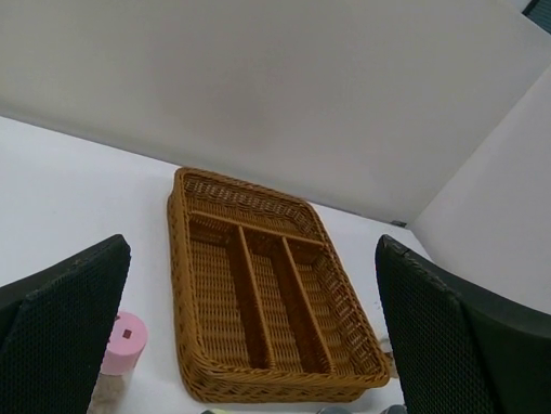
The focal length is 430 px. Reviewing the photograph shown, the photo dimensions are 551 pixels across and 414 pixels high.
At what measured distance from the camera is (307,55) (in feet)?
2.593

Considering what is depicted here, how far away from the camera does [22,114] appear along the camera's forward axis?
2.386 feet

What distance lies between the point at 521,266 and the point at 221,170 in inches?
26.99

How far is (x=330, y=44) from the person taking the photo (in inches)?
30.95

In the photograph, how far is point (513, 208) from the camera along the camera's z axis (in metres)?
0.974

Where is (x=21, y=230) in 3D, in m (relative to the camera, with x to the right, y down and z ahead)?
(-0.328, 0.030, 0.539)

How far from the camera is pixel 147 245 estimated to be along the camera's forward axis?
0.632 m

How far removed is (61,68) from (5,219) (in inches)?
11.52

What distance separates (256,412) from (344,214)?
60.0 cm

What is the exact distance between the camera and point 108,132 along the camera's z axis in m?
0.796

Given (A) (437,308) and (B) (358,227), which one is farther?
(B) (358,227)

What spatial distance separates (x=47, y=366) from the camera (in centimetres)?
9.5

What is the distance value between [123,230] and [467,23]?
75.0cm

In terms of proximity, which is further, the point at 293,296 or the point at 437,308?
the point at 293,296

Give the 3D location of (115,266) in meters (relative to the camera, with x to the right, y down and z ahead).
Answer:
(-0.051, 0.019, 0.135)

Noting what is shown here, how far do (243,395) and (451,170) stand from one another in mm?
851

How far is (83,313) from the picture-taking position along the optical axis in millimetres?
113

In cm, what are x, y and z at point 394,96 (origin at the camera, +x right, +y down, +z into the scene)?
(25.4, -23.5, 90.6)

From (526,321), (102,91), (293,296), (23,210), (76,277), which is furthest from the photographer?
(102,91)

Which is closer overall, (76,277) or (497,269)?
(76,277)

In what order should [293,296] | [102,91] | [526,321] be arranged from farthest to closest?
[102,91], [293,296], [526,321]

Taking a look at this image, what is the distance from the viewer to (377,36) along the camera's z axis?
0.799 meters

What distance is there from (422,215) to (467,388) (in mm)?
1171
